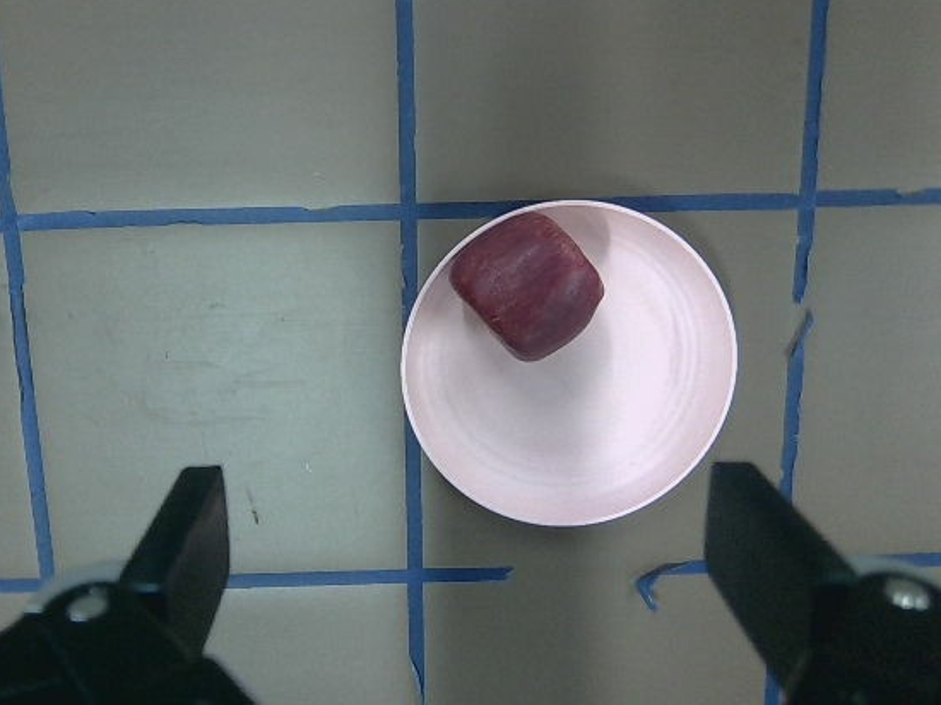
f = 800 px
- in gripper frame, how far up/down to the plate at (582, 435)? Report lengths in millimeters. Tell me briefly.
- The gripper should go 120 mm down.
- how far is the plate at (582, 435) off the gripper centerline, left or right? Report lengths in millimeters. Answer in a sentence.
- The TCP must translate sideways to align with the plate at (582, 435), by 90 mm right.
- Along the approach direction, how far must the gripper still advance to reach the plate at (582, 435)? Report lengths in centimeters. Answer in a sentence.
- For the fingertips to be even with the plate at (582, 435), the arm must advance 32 cm.
